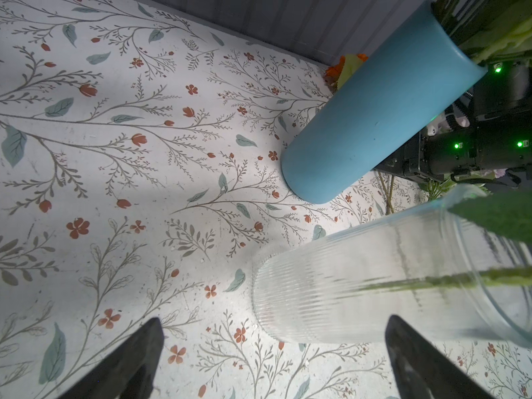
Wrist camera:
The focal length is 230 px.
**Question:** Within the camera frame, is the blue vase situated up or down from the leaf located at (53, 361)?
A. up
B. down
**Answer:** A

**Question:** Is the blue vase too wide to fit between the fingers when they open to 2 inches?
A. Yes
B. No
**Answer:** A

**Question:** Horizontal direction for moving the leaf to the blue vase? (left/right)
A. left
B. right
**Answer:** B

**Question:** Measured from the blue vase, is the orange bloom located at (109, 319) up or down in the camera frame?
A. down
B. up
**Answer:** A

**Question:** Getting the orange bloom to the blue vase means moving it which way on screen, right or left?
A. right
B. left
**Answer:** A

